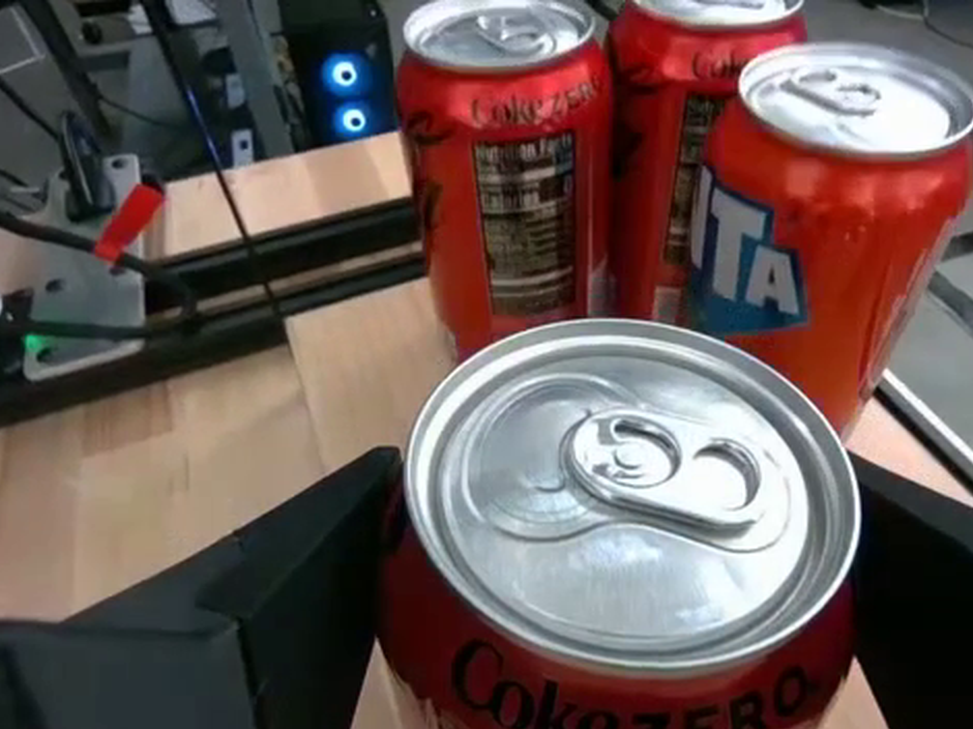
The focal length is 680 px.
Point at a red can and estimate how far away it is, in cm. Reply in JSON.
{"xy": [837, 172], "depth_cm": 14.4}
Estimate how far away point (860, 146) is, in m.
0.142
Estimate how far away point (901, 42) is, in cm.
247.3
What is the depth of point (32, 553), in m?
0.263
